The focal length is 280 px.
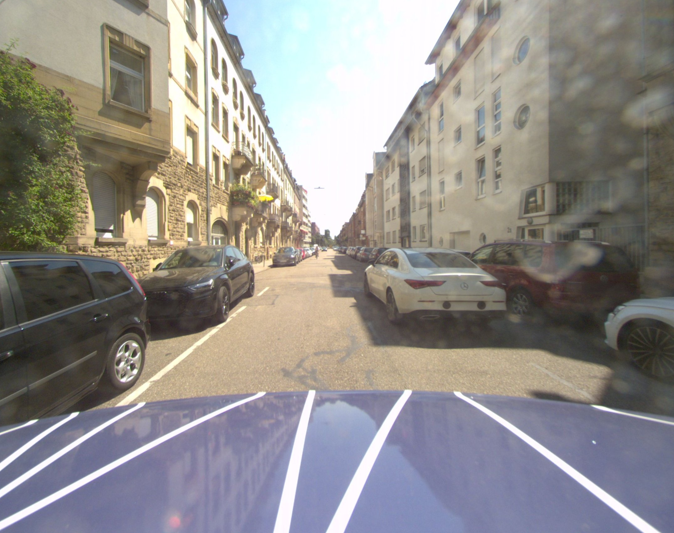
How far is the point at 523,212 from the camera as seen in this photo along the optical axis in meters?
12.7

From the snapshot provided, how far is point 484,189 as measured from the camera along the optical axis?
1608 cm

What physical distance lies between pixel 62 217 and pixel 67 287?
222 inches

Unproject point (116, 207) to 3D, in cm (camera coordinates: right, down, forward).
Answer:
(-713, -191, 846)

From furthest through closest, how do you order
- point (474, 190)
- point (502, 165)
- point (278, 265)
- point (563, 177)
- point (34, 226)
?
1. point (278, 265)
2. point (474, 190)
3. point (502, 165)
4. point (563, 177)
5. point (34, 226)

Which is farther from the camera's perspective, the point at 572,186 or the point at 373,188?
the point at 373,188

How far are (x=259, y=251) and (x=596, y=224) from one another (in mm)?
24122

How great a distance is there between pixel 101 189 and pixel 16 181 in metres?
2.39

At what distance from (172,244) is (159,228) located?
88 cm

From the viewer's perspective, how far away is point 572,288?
5.28 metres

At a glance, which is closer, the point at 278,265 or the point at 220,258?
the point at 220,258

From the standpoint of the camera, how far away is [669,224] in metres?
7.64

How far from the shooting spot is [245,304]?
317 inches

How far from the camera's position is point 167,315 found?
4.78 meters

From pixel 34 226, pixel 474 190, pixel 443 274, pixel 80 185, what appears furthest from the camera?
pixel 474 190

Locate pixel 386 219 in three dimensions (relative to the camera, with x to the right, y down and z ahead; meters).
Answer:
(6.42, -6.29, 38.46)

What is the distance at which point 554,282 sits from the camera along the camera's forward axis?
17.5 feet

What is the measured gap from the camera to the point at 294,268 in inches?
826

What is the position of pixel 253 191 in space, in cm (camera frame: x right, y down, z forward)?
(-680, -609, 2212)

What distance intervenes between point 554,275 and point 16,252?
36.4 ft

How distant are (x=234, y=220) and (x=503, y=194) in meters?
16.3

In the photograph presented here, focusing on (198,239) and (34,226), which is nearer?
(34,226)

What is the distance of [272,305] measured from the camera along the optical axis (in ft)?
26.0
